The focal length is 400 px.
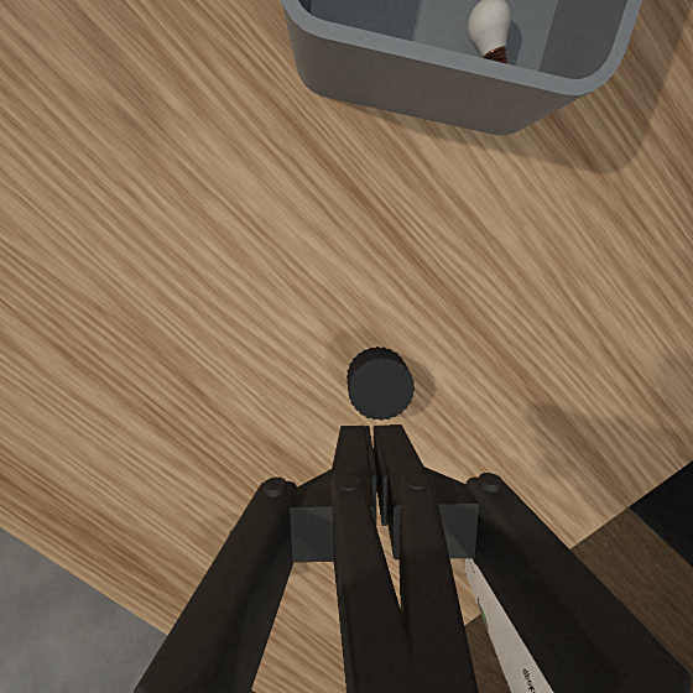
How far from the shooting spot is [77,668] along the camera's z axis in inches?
18.08

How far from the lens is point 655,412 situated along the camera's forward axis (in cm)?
28.8

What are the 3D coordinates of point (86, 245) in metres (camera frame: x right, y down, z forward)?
(-0.160, -0.062, 0.243)

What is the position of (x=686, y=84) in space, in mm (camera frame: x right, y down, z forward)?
(196, -151, 229)

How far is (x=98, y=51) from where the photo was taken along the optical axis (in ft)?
0.707

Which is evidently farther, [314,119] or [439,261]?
[439,261]

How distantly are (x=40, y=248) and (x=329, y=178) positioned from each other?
18.2 cm

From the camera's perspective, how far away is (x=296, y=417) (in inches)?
11.05

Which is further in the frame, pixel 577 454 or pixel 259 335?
pixel 577 454

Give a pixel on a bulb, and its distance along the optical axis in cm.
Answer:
[490, 29], 19.9 cm

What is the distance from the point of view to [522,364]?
275 millimetres

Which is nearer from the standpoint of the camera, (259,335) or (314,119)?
(314,119)

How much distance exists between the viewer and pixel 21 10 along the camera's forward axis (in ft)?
0.686

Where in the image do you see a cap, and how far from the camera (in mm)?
(379,384), 248 mm

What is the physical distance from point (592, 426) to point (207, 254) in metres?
0.294

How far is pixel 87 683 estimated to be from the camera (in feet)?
1.497

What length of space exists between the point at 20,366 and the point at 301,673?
1.113 feet

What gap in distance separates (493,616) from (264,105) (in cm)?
35.0

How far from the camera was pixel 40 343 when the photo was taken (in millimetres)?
260
